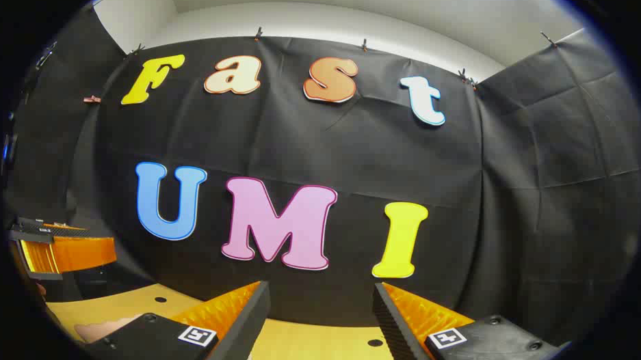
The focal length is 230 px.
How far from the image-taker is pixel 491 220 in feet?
2.117

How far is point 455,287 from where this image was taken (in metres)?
0.642

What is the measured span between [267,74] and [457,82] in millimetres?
914

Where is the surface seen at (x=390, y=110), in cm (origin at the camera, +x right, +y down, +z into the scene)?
(26.2, -29.7, 74.8)

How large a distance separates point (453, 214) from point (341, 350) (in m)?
0.670

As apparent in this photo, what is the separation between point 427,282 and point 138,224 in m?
1.113

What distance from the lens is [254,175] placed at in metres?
0.659

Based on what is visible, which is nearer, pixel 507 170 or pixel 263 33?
pixel 507 170

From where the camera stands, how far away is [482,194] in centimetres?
71.4

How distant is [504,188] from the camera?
0.625 meters

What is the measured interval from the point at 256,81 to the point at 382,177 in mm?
608

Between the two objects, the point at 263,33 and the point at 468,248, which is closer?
the point at 468,248

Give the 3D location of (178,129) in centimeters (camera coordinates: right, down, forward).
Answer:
(-51.3, -21.3, 65.2)

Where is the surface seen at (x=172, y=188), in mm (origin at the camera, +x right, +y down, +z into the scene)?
(-508, 30, 625)

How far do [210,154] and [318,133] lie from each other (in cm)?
37.1

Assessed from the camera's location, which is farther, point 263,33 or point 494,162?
point 263,33

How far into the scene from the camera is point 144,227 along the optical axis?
0.600m

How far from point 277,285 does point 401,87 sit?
0.970 metres

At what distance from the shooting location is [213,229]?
2.071 ft

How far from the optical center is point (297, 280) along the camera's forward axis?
632mm

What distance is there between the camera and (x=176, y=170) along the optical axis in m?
0.635
